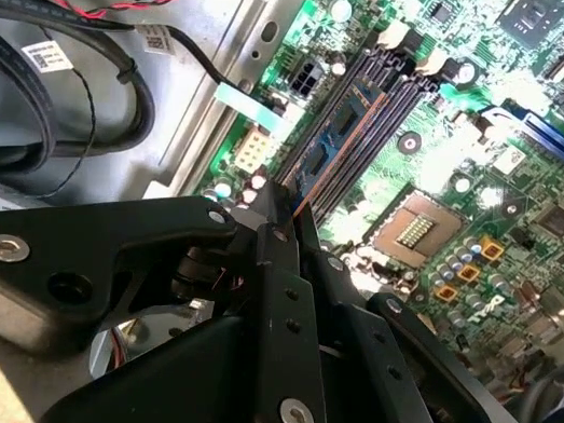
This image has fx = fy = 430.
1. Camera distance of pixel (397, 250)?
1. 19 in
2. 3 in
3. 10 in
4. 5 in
3
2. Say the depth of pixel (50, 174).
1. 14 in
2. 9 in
2
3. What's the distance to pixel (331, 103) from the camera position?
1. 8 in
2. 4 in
1
